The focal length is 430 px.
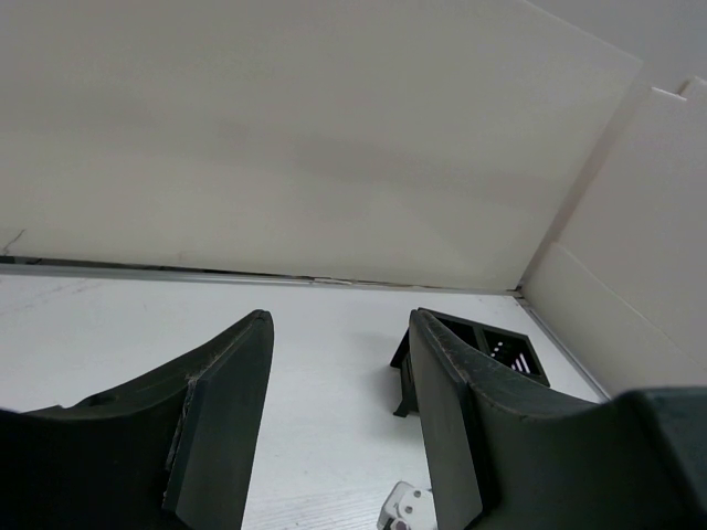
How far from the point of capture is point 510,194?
0.921m

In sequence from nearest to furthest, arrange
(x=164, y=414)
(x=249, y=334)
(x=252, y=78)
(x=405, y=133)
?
1. (x=164, y=414)
2. (x=249, y=334)
3. (x=252, y=78)
4. (x=405, y=133)

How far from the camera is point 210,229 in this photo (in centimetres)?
73.4

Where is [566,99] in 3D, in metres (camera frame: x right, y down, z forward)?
(0.402, -0.329, 0.821)

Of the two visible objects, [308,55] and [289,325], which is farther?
[289,325]

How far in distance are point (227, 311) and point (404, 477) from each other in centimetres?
37.2

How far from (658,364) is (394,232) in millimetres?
563

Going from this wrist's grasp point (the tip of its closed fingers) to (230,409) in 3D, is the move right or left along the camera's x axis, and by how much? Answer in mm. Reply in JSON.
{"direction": "left", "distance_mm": 24}

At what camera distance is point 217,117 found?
2.070ft

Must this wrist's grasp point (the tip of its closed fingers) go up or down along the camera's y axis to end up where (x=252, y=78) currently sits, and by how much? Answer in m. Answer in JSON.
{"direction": "up", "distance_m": 0.292}

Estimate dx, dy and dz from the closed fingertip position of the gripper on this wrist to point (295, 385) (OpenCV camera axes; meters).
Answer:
(-0.083, 0.151, 0.479)

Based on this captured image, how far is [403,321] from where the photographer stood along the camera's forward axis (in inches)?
32.80

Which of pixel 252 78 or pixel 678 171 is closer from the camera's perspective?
pixel 252 78

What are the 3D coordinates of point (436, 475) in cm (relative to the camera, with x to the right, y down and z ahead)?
(2.0, 5.0, 10.5)

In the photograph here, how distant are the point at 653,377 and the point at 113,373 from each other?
0.924m

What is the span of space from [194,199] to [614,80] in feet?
2.676

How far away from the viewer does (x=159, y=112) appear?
0.602 meters

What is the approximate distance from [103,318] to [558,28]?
86.3 cm

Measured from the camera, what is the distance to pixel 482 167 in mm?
849

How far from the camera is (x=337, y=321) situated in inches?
30.45

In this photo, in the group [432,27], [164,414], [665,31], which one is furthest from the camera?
[665,31]

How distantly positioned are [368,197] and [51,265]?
0.532 metres

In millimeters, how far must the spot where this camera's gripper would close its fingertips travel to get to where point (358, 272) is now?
754

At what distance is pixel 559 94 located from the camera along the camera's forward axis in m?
0.809

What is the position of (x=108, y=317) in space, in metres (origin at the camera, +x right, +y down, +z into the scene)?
(-0.358, 0.067, 0.620)

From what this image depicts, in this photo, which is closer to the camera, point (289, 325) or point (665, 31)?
point (289, 325)

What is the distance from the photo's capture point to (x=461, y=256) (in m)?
0.981
